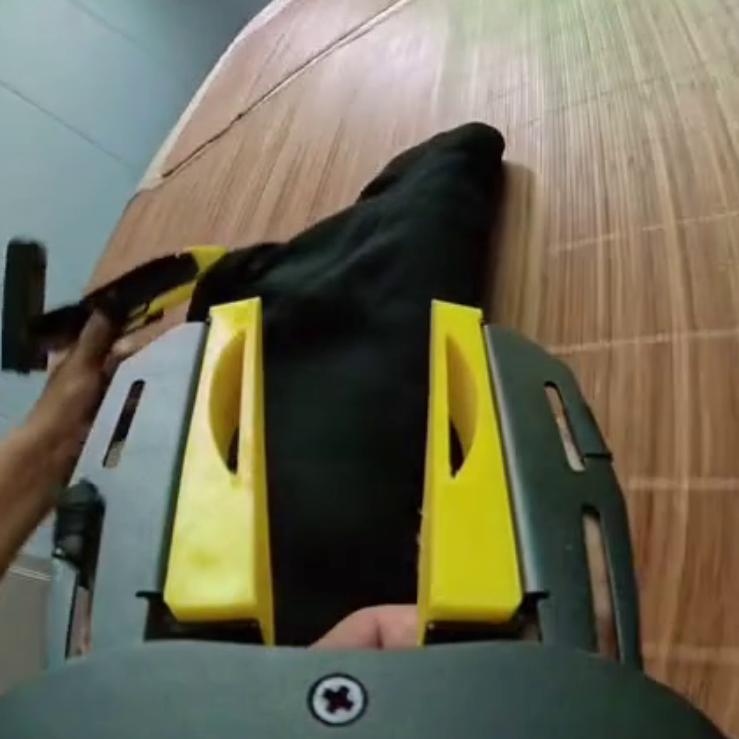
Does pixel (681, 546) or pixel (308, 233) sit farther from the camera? Pixel (308, 233)
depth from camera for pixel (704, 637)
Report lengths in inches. 6 inches
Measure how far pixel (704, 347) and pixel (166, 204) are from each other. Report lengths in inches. 39 inches
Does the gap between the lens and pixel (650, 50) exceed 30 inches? No
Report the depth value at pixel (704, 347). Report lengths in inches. 7 inches
